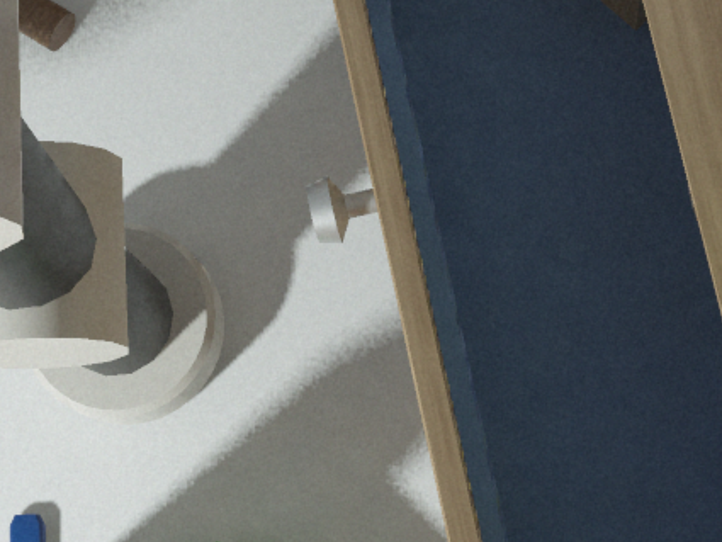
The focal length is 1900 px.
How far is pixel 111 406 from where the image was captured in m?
1.00

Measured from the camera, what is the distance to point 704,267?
799mm

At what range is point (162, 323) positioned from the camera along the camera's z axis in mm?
986

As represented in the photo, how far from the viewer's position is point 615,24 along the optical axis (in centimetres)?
82.4

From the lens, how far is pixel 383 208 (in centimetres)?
72.2
